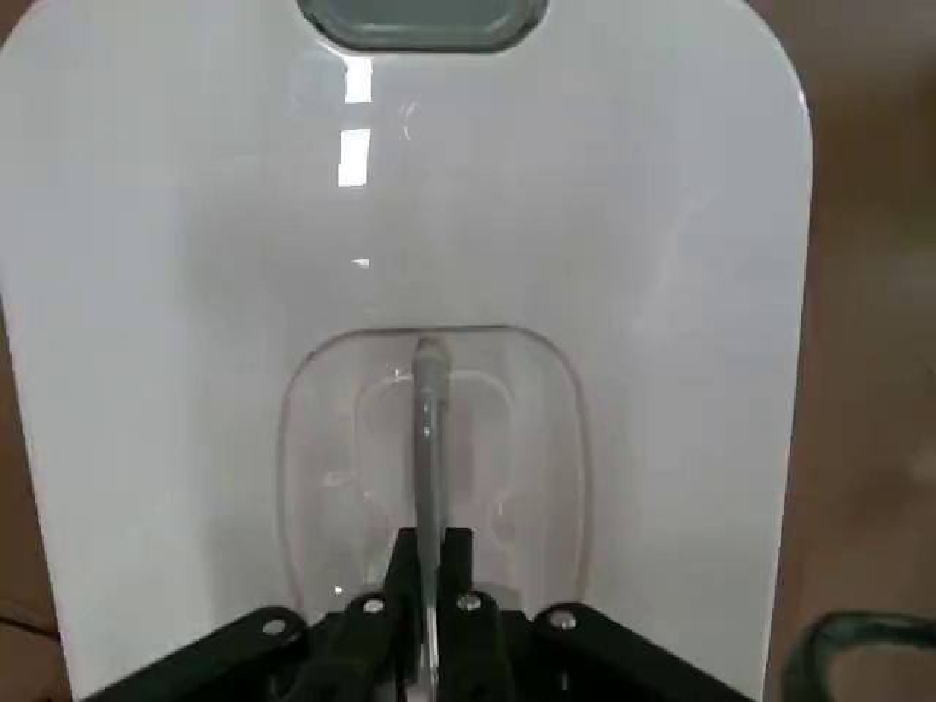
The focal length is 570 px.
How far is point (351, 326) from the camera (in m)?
0.162
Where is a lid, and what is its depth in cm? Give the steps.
Pixel: (614, 291)
Endpoints: (12, 351), (797, 351)
Span in the image = 797 - 12 = 785 px
Real span ~ 22.0 cm
Depth = focal length * real span / span in the image = 570 * 22.0 / 785 = 16.0 cm
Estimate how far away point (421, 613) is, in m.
0.128
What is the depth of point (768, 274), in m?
0.164
